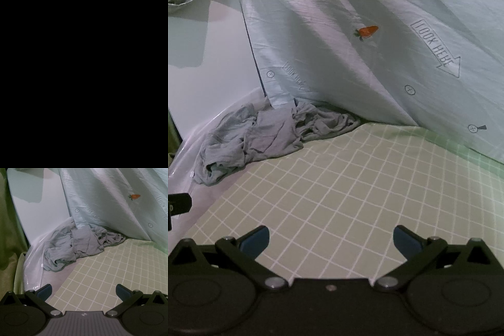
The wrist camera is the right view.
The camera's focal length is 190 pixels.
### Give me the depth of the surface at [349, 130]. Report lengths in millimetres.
527 millimetres

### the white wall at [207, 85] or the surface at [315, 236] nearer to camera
The surface at [315, 236]

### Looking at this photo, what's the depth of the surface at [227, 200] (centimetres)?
37.5 centimetres

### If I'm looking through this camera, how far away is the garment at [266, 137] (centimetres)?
51.2 centimetres

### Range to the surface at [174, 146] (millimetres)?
481 millimetres

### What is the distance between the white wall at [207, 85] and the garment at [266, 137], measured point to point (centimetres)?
29.4 centimetres

